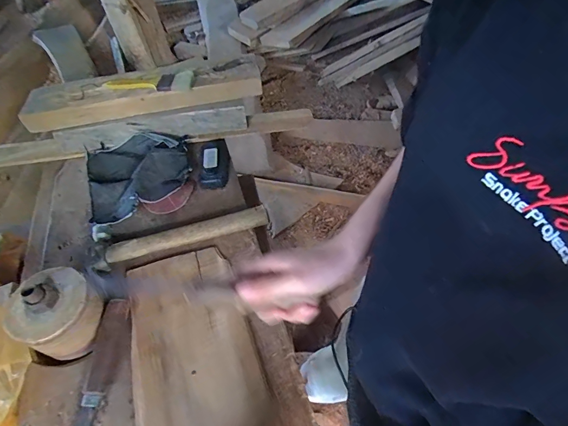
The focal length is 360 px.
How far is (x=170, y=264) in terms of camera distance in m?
0.545

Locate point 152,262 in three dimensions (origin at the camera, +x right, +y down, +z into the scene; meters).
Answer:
(-0.206, 0.077, 0.557)

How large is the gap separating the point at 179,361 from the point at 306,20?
2153mm

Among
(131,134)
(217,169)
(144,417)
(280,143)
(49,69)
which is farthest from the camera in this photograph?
(49,69)

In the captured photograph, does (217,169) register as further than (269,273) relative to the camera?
Yes

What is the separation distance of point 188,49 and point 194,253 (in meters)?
2.180

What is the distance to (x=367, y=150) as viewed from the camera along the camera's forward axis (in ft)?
5.460

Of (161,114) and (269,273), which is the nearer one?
(269,273)

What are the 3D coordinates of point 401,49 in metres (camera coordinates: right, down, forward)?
(0.577, -0.806, 1.750)

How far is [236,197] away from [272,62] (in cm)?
171.8

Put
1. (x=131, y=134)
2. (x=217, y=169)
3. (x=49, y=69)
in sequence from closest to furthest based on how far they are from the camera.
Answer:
(x=217, y=169) → (x=131, y=134) → (x=49, y=69)

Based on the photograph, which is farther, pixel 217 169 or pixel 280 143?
pixel 280 143

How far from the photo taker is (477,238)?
0.689ft

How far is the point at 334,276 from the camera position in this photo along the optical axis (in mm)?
339

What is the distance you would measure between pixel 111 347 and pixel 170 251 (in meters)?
0.159

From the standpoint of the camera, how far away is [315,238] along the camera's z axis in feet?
4.681

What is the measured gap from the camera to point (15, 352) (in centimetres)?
45.8

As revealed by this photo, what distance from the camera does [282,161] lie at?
1.703 meters

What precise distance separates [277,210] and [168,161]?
914 millimetres

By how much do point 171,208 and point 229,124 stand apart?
0.706ft

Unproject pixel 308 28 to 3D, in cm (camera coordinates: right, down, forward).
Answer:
(14.3, -106.9, 206.2)

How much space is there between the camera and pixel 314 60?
6.766 feet

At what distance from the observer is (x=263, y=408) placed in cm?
42.8
